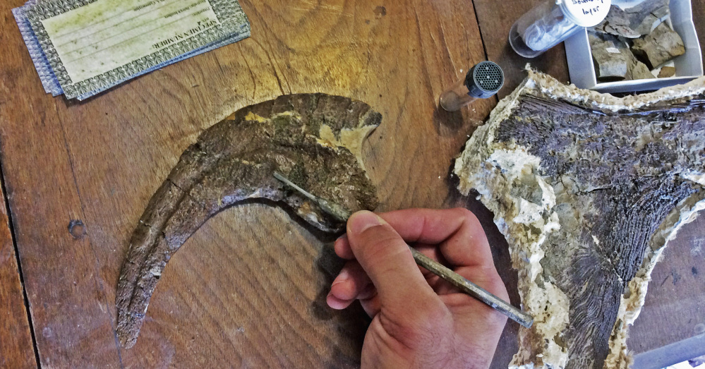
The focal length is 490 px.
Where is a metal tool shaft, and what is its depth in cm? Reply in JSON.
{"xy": [430, 265], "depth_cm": 26.9}
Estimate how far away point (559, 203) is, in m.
0.31
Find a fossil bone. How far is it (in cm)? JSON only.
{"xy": [249, 174], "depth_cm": 30.3}
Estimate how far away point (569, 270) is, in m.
0.31
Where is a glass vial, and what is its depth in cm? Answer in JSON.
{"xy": [473, 86], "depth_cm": 30.5}
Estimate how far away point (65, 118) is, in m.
0.31
